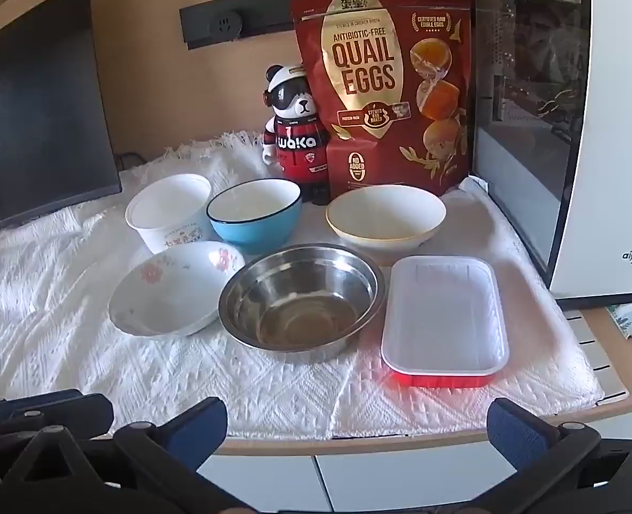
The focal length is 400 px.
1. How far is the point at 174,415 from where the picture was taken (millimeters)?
approximately 359 mm
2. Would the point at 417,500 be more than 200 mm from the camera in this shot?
yes
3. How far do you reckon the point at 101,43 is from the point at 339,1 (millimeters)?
approximately 485 mm
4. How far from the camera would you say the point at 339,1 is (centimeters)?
approximately 49.8 cm
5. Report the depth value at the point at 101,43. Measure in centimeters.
approximately 64.4 cm
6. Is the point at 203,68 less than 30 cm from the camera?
no
